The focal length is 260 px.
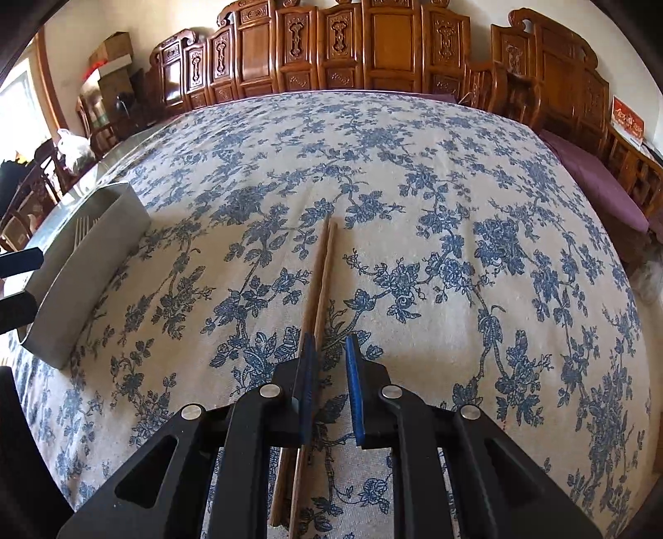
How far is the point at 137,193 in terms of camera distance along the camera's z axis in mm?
293

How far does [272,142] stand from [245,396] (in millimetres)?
334

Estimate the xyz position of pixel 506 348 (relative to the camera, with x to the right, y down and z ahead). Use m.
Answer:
(0.105, 0.041, 0.121)

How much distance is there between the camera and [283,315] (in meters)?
0.151

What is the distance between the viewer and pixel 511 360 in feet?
0.382

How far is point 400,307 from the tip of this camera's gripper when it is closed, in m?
0.049

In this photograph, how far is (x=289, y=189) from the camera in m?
0.231

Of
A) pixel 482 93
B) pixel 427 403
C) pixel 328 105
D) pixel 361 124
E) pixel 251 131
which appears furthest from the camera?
pixel 482 93

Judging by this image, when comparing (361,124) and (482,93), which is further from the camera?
(482,93)

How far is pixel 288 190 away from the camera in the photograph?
0.230m

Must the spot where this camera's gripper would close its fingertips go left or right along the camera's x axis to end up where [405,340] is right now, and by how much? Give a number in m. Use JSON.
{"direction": "right", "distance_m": 0.041}

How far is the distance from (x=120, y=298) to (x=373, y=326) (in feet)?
0.702

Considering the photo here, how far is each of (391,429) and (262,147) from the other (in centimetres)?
34.2

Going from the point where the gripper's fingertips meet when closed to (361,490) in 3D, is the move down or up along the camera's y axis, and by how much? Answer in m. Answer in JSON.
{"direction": "down", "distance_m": 0.062}

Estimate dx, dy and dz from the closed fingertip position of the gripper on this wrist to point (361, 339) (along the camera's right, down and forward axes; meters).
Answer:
(0.016, -0.004, 0.008)

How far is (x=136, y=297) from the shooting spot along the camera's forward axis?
0.170 metres

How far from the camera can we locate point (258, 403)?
7.2cm

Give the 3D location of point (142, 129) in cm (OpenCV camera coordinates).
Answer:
(-131.2, -105.3, 119.0)

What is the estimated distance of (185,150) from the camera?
36.0cm

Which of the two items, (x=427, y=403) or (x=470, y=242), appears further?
(x=470, y=242)

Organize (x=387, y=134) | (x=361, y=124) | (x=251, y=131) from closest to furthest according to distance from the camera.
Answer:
(x=387, y=134) < (x=361, y=124) < (x=251, y=131)

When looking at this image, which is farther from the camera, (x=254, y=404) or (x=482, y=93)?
(x=482, y=93)

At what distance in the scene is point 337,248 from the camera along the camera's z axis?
0.179 m

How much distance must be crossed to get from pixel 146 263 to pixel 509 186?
0.378 metres

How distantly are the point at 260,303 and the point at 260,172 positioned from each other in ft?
0.561

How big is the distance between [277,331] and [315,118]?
1.196ft

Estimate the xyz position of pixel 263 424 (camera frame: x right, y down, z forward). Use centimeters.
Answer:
(-1.9, 4.2, 6.5)
